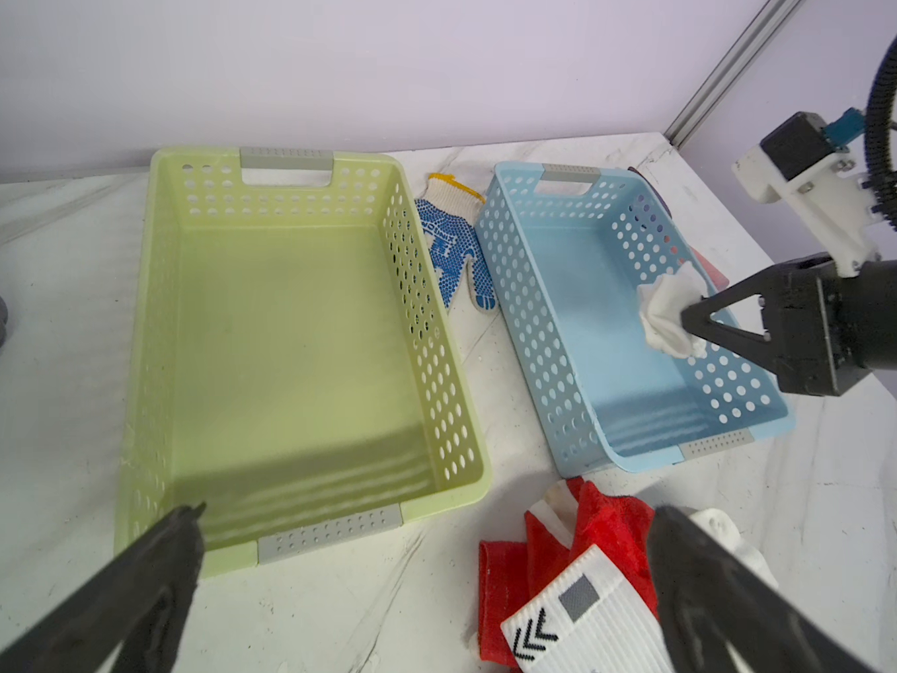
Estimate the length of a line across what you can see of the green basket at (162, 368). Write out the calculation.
Actual size ≈ 29.6 cm
Edges: (300, 553), (323, 153)
Apparent size = √((323 - 300)² + (553 - 153)²) = 401 px
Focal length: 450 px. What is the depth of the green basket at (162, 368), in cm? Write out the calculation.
Distance from the camera = focal length × actual size / apparent size = 450 × 29.6 / 401 = 33.2 cm
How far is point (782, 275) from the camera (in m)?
0.258
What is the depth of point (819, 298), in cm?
23.7
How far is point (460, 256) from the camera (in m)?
0.490
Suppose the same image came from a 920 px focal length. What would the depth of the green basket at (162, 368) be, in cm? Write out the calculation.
Distance from the camera = focal length × actual size / apparent size = 920 × 29.6 / 401 = 67.9 cm
